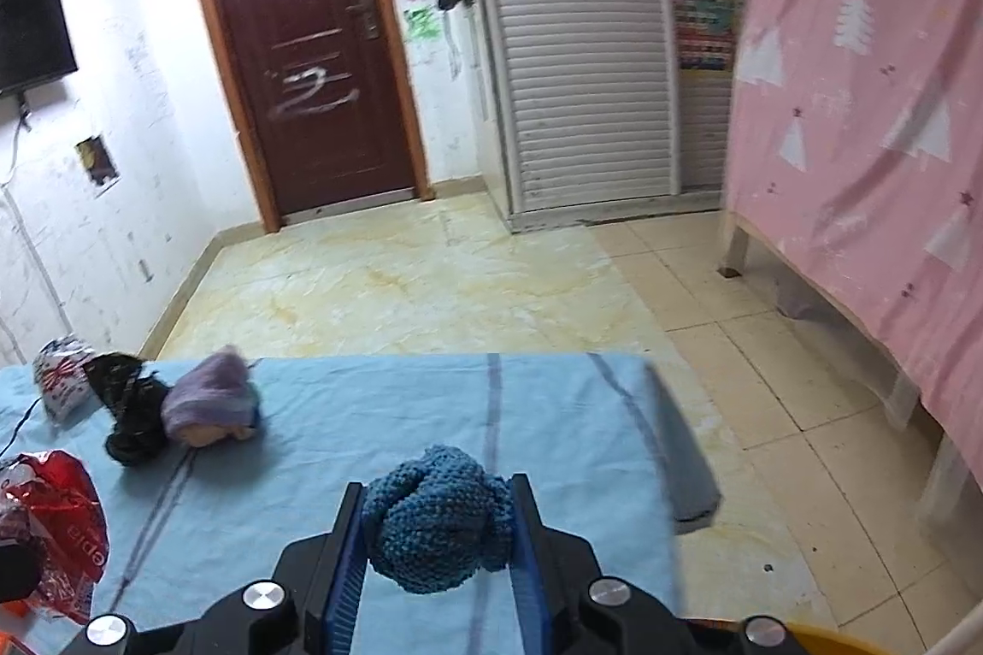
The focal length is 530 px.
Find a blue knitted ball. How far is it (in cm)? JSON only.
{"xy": [438, 529], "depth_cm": 9.9}
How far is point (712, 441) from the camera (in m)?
1.13
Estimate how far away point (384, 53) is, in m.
2.19
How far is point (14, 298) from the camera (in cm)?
109.7
